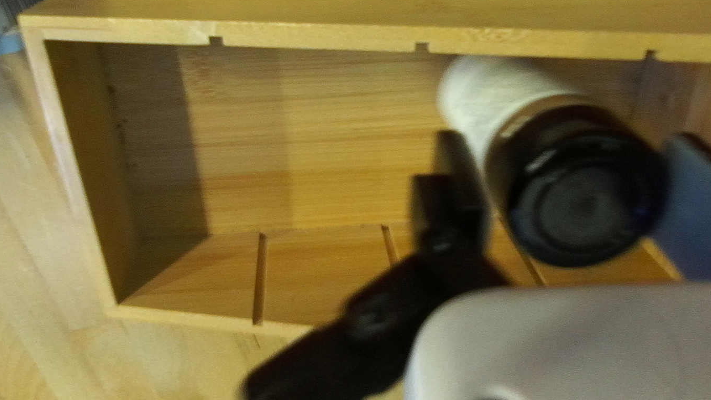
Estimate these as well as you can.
Can you tell me whether the spot at pixel [609, 313] or the spot at pixel [594, 139] is closer to the camera? Reply in plain English.
From the camera's viewpoint, the closer of the spot at pixel [609, 313] and the spot at pixel [594, 139] is the spot at pixel [609, 313].
Of the two, the spot at pixel [542, 354] and the spot at pixel [426, 84], which is closest to the camera? Reply in plain English.
For the spot at pixel [542, 354] versus the spot at pixel [426, 84], closer to the camera is the spot at pixel [542, 354].
Check whether the spot at pixel [209, 110] lies at a greater depth than the spot at pixel [541, 384]. Answer yes or no.
yes
